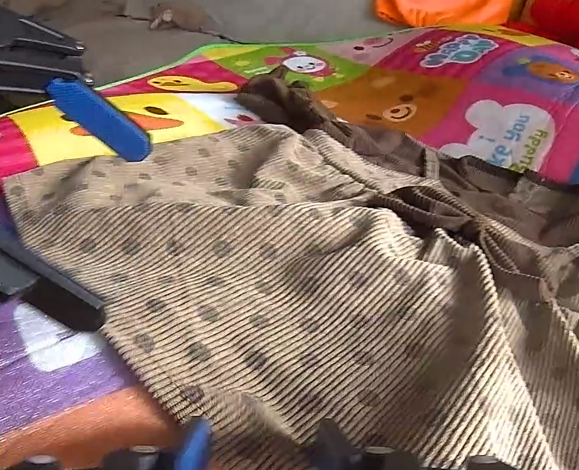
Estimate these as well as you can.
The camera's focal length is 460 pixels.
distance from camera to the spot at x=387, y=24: 1.27 m
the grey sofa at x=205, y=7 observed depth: 1.75 m
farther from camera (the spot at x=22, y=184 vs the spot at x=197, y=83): The spot at x=197, y=83
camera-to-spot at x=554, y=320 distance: 0.24 m
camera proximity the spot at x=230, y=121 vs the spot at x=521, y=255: The spot at x=521, y=255
